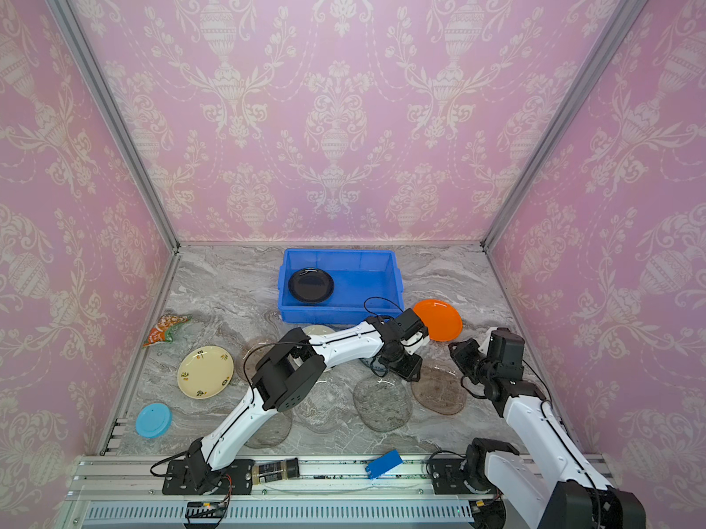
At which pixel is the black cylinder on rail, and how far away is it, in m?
(288, 468), 0.737 m
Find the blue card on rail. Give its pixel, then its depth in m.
(377, 467), 0.750 m
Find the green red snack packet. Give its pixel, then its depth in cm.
(167, 327), 98.0 cm
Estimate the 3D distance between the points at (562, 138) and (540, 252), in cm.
32.4
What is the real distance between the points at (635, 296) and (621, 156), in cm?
31.5
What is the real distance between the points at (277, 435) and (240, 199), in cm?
74.6
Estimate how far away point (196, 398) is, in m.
0.874
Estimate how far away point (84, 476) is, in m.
0.775
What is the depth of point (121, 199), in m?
0.952
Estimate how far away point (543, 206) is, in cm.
98.0
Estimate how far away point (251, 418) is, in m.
0.596
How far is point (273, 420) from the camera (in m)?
0.839
